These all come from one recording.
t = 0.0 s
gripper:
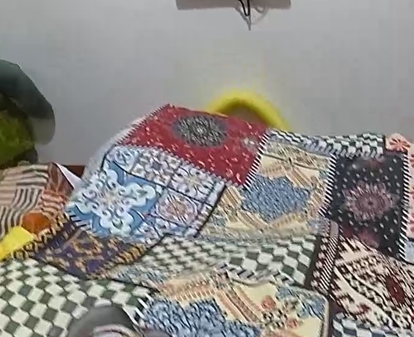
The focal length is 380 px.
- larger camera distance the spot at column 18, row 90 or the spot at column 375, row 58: The spot at column 18, row 90
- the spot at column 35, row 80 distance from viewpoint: 163 centimetres
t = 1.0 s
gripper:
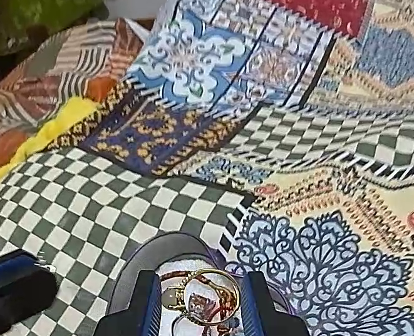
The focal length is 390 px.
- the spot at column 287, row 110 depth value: 38 centimetres
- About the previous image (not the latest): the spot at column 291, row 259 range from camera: 39 centimetres
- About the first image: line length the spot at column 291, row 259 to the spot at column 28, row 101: 152 centimetres
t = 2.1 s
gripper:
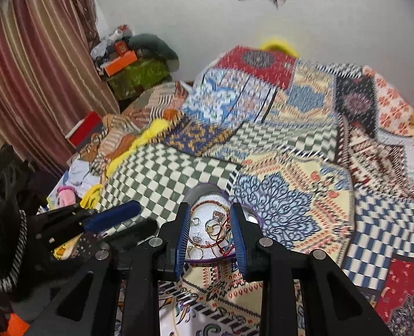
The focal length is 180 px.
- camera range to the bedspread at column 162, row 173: 28 centimetres
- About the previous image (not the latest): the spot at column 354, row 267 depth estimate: 20 centimetres
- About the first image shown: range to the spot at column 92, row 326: 29 centimetres
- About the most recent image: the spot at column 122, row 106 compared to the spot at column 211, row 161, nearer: The spot at column 211, row 161
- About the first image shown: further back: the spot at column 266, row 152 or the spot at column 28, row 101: The spot at column 28, row 101
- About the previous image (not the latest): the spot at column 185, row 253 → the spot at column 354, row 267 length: 10 centimetres
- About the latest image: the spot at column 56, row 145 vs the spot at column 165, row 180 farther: The spot at column 56, row 145
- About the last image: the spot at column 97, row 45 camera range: 125 centimetres
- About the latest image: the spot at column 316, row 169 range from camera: 22 centimetres
